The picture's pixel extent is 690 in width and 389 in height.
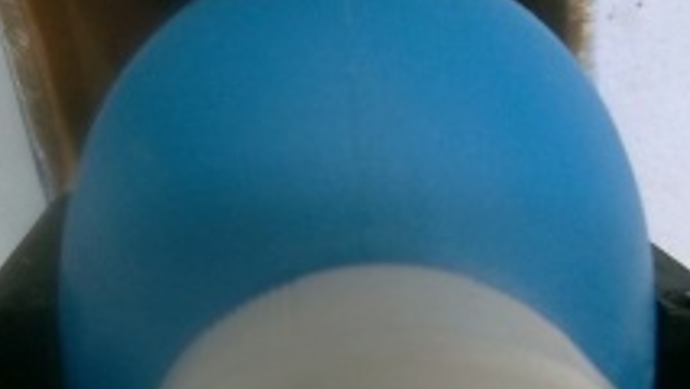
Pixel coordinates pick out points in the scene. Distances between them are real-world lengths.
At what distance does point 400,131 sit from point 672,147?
0.26 metres

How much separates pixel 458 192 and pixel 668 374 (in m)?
0.04

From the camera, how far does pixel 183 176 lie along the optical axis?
79 mm

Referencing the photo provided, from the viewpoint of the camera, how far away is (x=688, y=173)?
30.9 centimetres

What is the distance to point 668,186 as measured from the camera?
1.016ft

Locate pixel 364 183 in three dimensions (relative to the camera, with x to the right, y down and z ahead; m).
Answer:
(0.002, -0.001, 0.078)

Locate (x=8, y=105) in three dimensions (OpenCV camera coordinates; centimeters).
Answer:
(-14.3, -3.8, 28.3)

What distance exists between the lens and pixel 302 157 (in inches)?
3.06

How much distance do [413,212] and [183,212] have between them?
0.03m

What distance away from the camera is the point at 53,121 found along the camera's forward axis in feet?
0.40

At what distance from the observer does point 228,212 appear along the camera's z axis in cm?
7.7

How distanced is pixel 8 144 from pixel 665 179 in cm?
27.7

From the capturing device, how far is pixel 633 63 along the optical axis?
29.5 centimetres

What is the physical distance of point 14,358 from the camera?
8.3 cm

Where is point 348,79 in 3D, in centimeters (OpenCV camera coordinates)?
(0.0, -1.3, 8.2)

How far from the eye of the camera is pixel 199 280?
0.08 meters
